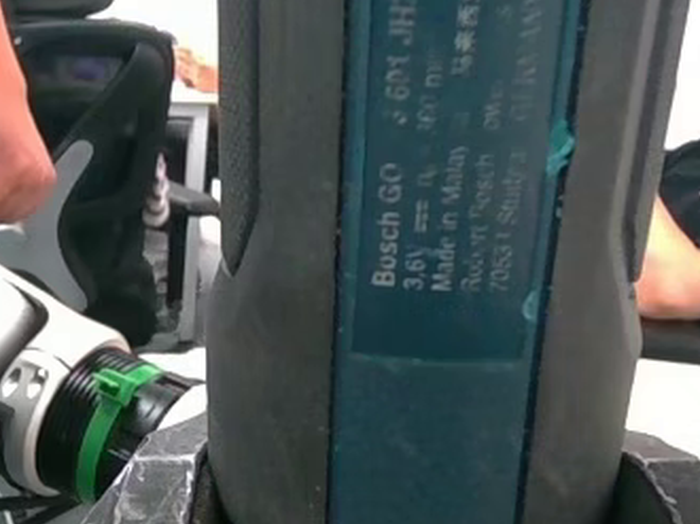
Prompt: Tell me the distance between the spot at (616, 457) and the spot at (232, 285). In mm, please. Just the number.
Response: 37

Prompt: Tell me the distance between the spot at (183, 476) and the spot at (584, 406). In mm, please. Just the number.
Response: 34

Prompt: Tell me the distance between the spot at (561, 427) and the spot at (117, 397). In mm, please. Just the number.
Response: 220

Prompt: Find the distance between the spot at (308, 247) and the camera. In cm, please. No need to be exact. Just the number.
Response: 6

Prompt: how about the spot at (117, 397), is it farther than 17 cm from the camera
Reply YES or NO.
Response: YES

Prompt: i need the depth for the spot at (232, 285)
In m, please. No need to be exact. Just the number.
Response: 0.07

